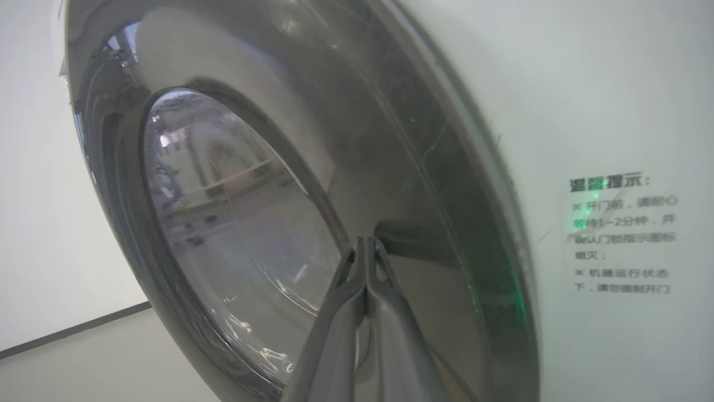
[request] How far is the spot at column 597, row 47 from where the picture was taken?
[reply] 62 mm
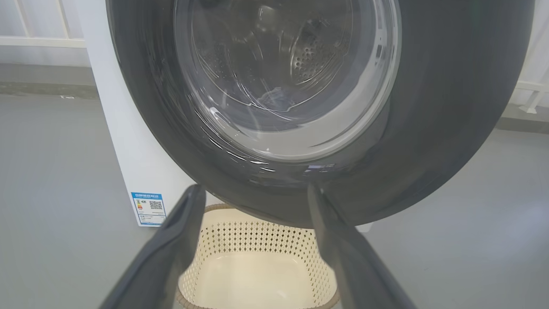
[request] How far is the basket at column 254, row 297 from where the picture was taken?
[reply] 517 mm
